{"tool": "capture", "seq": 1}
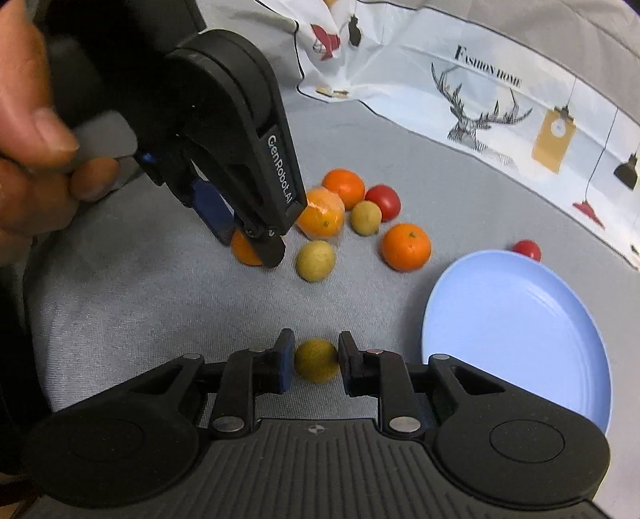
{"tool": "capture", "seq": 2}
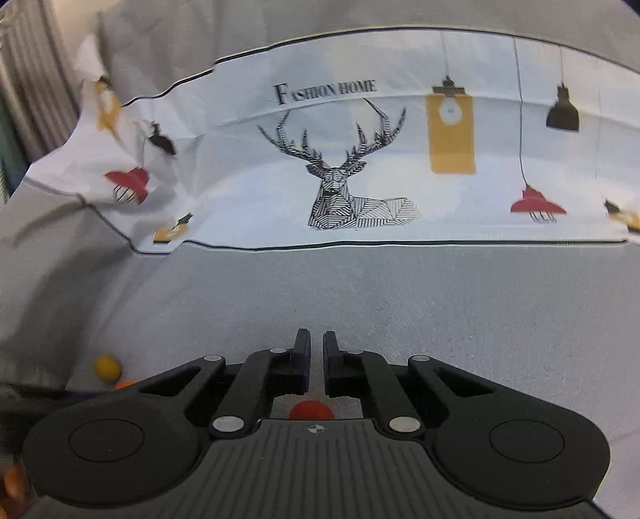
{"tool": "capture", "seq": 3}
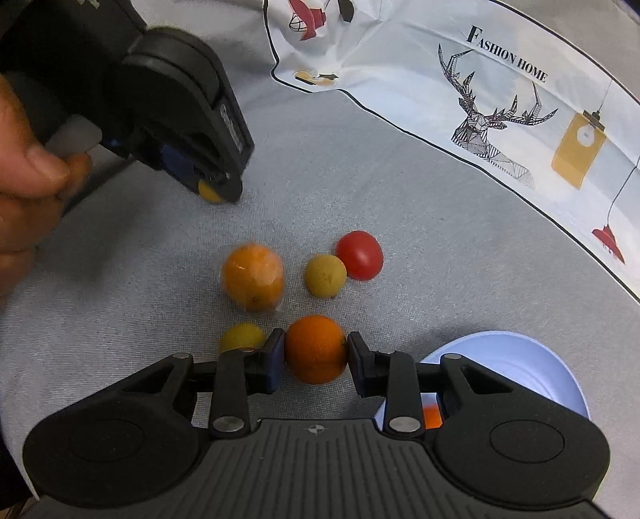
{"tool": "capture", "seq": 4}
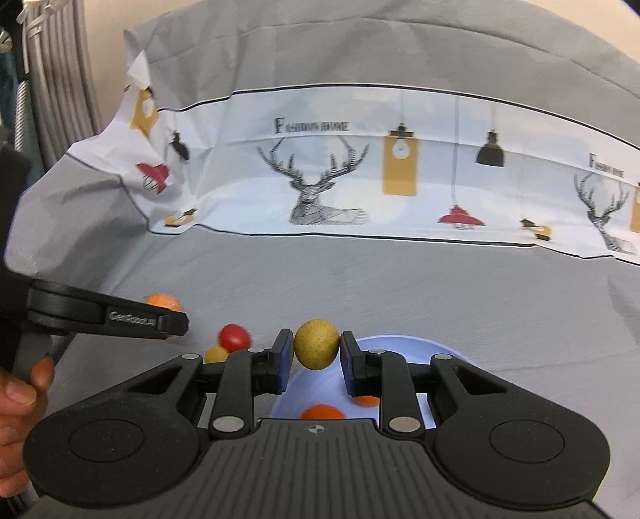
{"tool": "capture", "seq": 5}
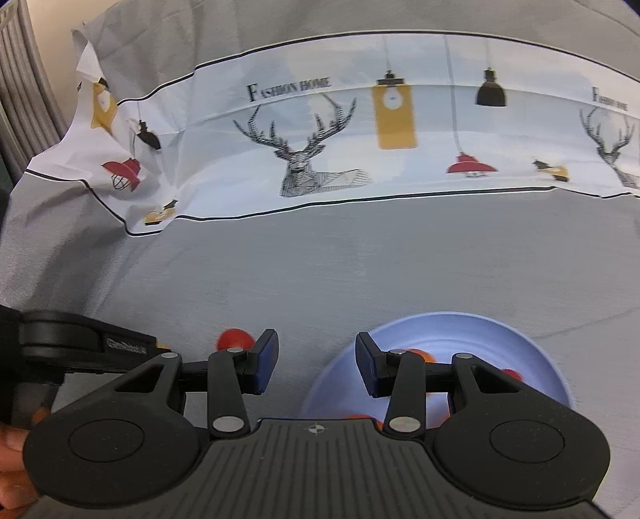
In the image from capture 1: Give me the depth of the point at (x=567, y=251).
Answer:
11.0 in
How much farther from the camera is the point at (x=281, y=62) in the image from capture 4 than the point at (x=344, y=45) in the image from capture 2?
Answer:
5.3 in
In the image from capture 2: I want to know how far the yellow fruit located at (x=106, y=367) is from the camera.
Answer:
8.9 in
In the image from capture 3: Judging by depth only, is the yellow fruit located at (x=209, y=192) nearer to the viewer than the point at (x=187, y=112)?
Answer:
No
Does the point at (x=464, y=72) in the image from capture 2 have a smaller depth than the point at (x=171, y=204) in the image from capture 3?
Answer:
No
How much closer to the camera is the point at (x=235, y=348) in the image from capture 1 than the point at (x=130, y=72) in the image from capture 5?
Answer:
7.7 in
